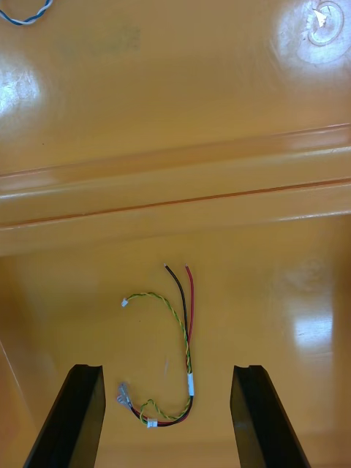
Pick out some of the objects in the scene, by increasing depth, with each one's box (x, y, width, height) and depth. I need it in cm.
1. blue white twisted wire: [0, 0, 53, 26], 16.4 cm
2. multicolored wire harness: [117, 264, 78, 164], 25.3 cm

